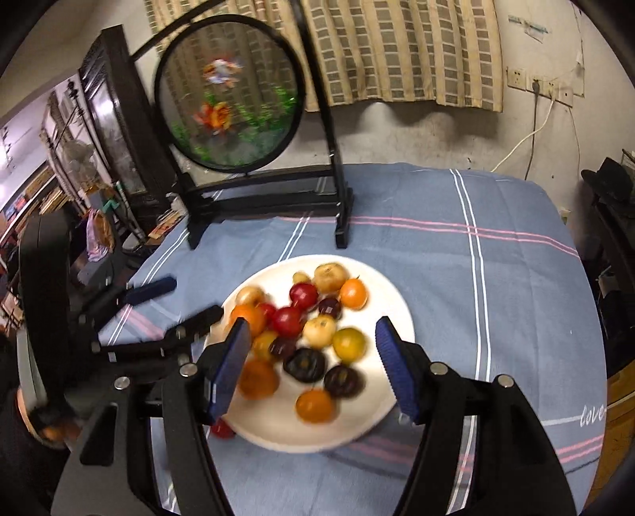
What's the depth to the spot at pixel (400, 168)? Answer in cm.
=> about 50.2 cm
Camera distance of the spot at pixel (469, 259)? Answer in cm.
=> about 30.1 cm
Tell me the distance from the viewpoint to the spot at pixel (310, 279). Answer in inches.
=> about 13.6 in
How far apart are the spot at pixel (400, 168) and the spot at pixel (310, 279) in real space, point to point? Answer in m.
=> about 0.345 m
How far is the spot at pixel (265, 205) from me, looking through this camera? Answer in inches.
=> about 18.6 in
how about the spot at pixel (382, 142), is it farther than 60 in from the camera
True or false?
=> false
